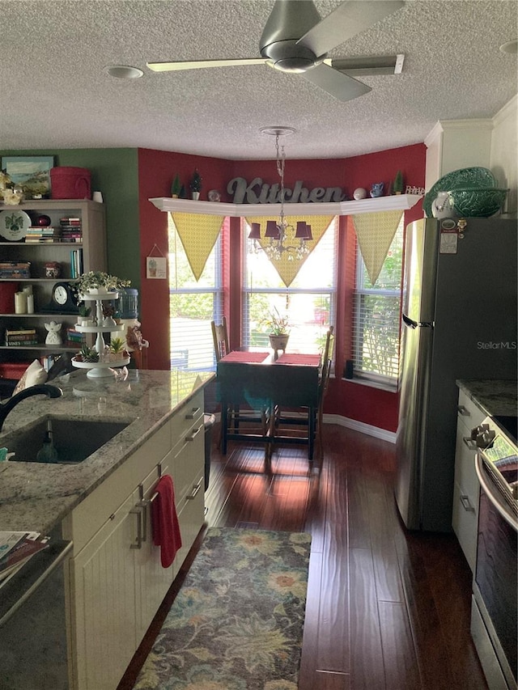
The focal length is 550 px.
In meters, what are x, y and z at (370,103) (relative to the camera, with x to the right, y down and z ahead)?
(0.69, -1.50, 3.40)

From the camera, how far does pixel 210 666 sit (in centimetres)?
214

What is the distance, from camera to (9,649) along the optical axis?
1.48 metres

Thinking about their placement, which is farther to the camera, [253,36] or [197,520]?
[197,520]

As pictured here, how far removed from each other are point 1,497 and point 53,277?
3.63 metres

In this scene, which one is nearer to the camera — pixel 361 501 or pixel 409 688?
pixel 409 688

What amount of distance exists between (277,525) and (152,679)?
1.38 metres

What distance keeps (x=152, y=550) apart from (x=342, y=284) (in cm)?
357

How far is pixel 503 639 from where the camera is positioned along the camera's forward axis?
1.86 metres

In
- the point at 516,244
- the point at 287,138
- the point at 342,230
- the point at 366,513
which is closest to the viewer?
the point at 516,244

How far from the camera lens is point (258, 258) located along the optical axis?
5.45 metres

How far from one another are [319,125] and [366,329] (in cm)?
200

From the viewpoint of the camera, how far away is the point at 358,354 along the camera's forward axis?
5.30 m

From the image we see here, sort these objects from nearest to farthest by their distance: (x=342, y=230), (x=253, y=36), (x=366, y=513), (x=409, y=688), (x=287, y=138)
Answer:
1. (x=409, y=688)
2. (x=253, y=36)
3. (x=366, y=513)
4. (x=287, y=138)
5. (x=342, y=230)

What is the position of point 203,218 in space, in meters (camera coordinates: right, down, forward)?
(-0.52, -1.18, 5.15)

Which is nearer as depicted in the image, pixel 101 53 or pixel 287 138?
pixel 101 53

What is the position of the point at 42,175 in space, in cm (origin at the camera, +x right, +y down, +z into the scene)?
(-190, -149, 483)

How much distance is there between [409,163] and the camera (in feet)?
15.4

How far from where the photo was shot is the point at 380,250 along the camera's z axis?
4.95 metres

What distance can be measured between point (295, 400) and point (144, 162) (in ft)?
7.95

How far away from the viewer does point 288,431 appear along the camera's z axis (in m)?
5.05

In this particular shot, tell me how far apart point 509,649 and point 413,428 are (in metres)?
1.49

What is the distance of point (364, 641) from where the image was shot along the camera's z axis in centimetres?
229
